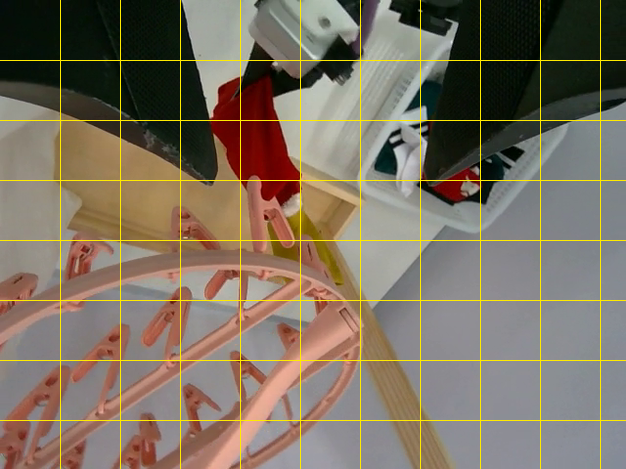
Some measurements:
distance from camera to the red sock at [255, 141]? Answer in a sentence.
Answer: The camera is separated from the red sock at [255, 141] by 11.7 in.
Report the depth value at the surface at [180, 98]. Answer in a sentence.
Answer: From the look of it, the surface at [180, 98] is 4.4 in from the camera.
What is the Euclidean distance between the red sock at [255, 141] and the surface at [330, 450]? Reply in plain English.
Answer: Straight-line distance, the red sock at [255, 141] to the surface at [330, 450]: 25.9 in.
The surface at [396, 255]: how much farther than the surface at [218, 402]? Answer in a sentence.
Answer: The depth of the surface at [396, 255] exceeds that of the surface at [218, 402] by 9.0 in.
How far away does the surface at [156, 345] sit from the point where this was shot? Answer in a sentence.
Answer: The distance between the lens and the surface at [156, 345] is 27.4 in.
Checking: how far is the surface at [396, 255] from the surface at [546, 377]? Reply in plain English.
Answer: Straight-line distance, the surface at [396, 255] to the surface at [546, 377]: 14.9 in.
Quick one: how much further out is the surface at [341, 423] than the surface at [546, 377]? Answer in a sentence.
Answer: Relative to the camera, the surface at [341, 423] is deeper than the surface at [546, 377] by 4.1 in.
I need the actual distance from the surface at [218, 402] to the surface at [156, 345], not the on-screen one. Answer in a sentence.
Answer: The direct distance between the surface at [218, 402] and the surface at [156, 345] works out to 6.0 in.
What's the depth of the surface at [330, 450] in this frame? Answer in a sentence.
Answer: Along the camera's viewing axis, the surface at [330, 450] is 28.6 in out.
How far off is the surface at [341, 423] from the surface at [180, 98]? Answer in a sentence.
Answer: The direct distance between the surface at [180, 98] and the surface at [341, 423] works out to 32.4 in.
